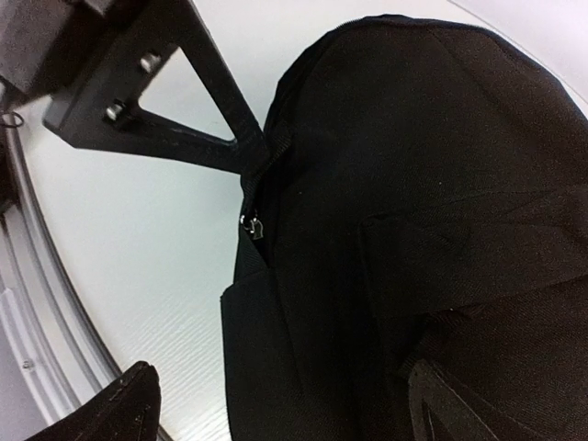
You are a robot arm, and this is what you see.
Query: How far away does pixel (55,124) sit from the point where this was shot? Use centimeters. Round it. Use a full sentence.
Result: Pixel (55,124) is at a depth of 9 centimeters.
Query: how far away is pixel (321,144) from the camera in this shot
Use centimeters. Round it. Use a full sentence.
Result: Seen from the camera, pixel (321,144) lies at a depth of 21 centimeters.
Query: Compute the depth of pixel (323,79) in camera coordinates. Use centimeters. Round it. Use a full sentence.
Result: Seen from the camera, pixel (323,79) lies at a depth of 23 centimeters.
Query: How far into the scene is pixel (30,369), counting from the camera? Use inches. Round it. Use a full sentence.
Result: The camera is separated from pixel (30,369) by 8 inches.
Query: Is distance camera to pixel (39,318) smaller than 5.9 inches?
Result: No
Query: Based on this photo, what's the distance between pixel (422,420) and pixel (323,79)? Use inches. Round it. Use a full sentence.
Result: Pixel (422,420) and pixel (323,79) are 9 inches apart.
